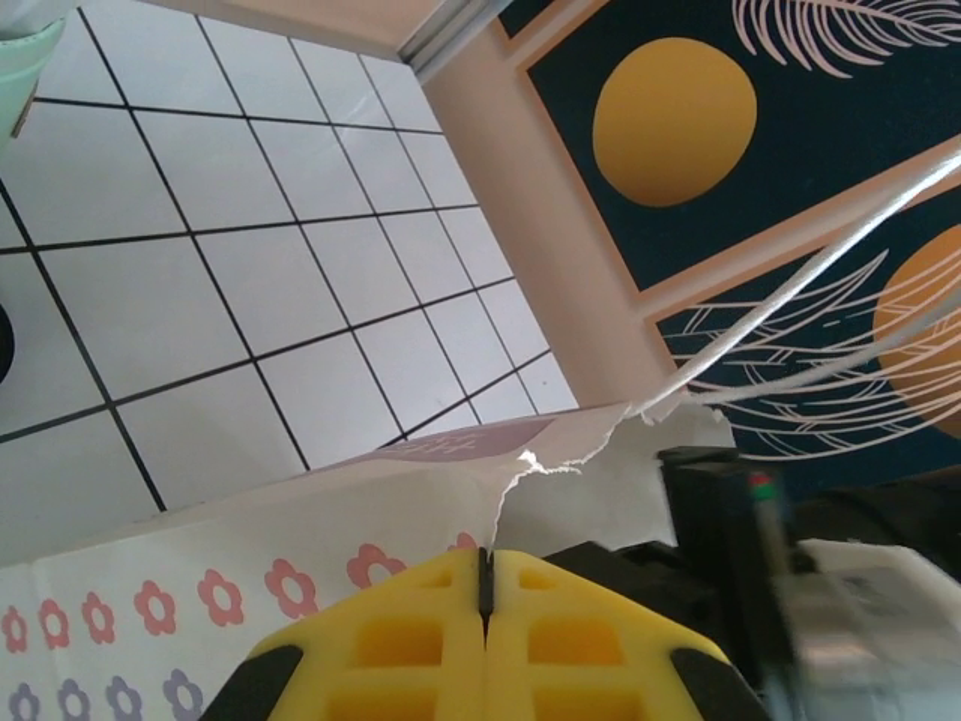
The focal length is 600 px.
shift to point the gripper at the mint green holder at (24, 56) (cm; use signs: + is left and down):
(17, -8)
the mint green holder camera distance (cm):
22
